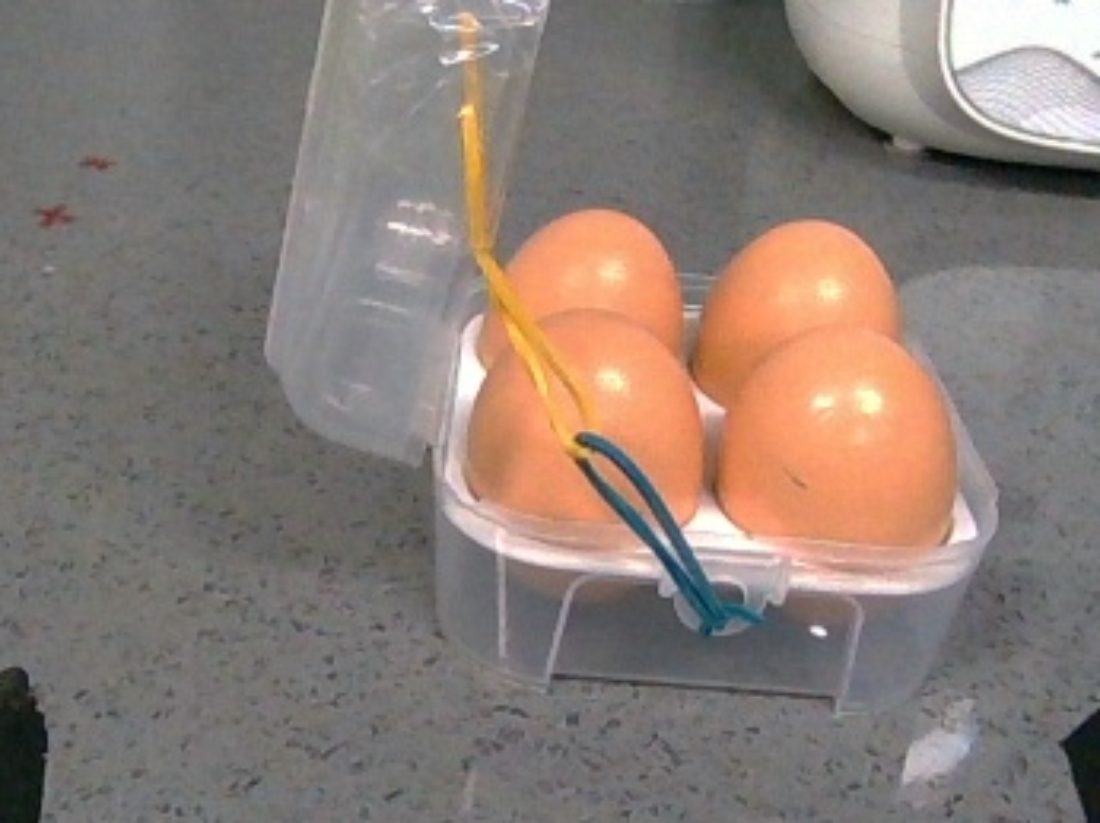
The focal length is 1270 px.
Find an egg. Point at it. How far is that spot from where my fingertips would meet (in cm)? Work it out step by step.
Where the fingertips would meet: pixel (557, 718), depth ≈ 10.2 cm
Egg: pixel (805, 274), depth ≈ 25.5 cm
Forward = object depth − fingertip depth = 25.5 − 10.2 = 15.3 cm
Right of the fingertips ≈ 6.3 cm
Down from the fingertips ≈ -5.7 cm
Distance = √(forward² + right² + down²) = √(15.3² + 6.3² + (-5.7)²) = 17.5 cm
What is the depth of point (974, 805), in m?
0.214
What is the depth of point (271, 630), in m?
0.242
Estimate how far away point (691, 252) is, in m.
0.405
